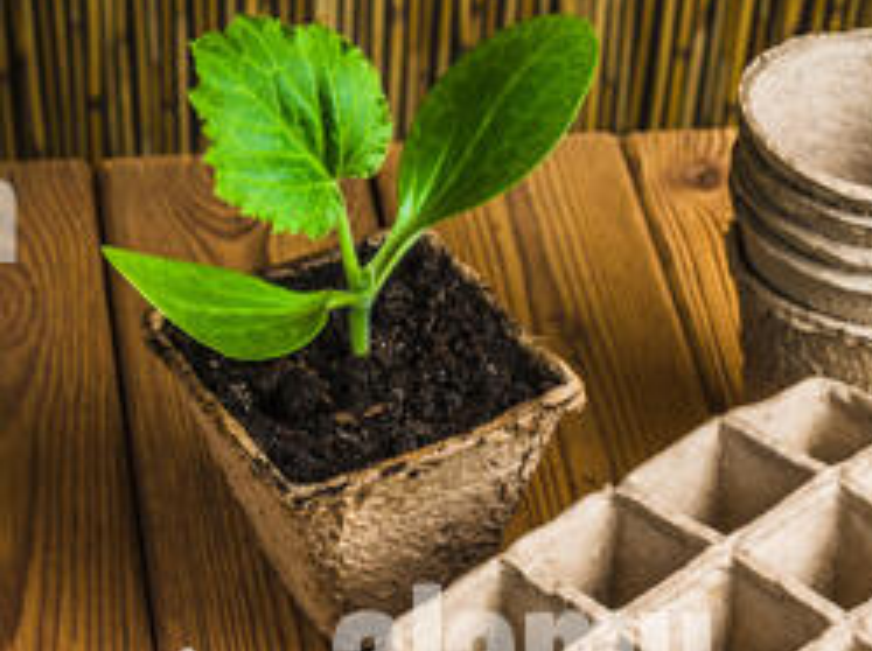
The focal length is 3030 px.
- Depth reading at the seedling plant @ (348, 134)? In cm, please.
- Roughly 67.0 centimeters.
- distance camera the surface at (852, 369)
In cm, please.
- Roughly 72.5 centimeters.
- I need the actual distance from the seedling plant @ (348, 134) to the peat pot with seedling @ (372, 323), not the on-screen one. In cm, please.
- Roughly 5.1 centimeters.
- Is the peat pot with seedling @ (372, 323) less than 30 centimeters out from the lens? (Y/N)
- N.
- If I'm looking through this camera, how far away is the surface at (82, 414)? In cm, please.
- Roughly 77.0 centimeters.
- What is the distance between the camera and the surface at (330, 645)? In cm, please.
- Roughly 72.5 centimeters.
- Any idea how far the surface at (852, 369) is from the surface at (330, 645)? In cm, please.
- Roughly 14.1 centimeters.
